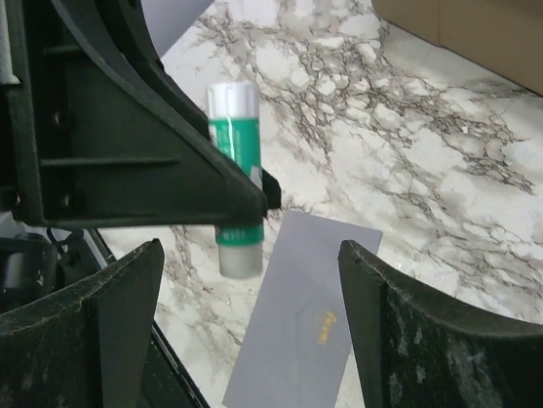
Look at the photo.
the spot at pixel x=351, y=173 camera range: 17 inches
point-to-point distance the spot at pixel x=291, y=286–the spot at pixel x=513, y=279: 8 inches
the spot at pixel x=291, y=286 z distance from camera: 16 inches
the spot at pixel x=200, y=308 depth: 18 inches
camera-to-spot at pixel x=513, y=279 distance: 13 inches
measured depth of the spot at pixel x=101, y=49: 5 inches
